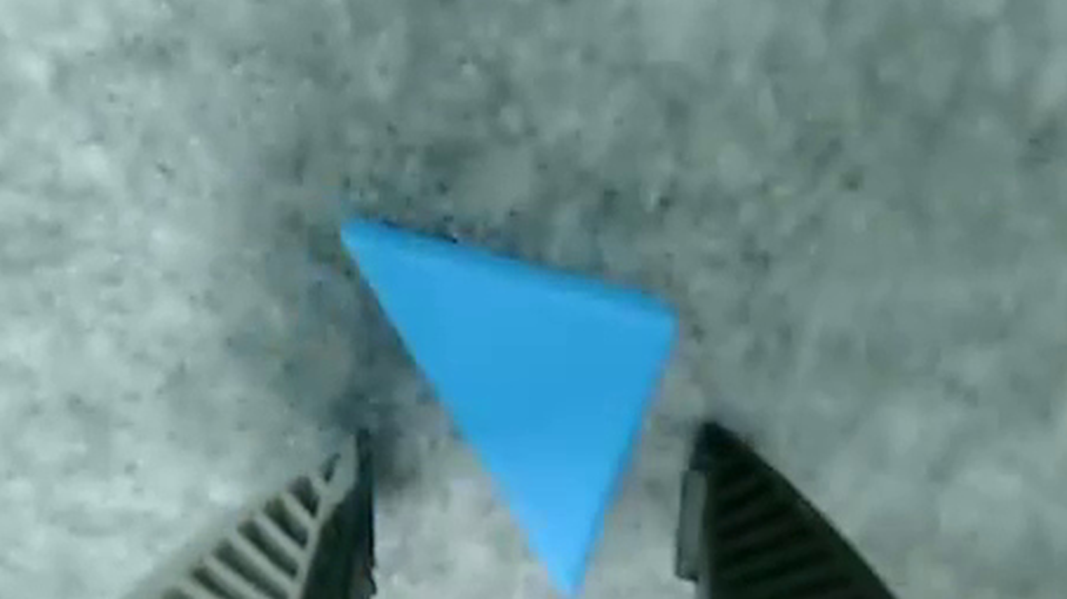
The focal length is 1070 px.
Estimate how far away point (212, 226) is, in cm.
12.0
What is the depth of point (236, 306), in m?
0.123
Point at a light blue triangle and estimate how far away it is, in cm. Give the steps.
Position in the image: (534, 369)
Edge pixels: (451, 412), (643, 293)
Apparent span = √((643 - 451)² + (412 - 293)²) = 226 px
Real span ≈ 2.5 cm
Depth = focal length × real span / apparent span = 1070 × 2.5 / 226 = 11.8 cm
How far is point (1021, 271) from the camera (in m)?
0.120
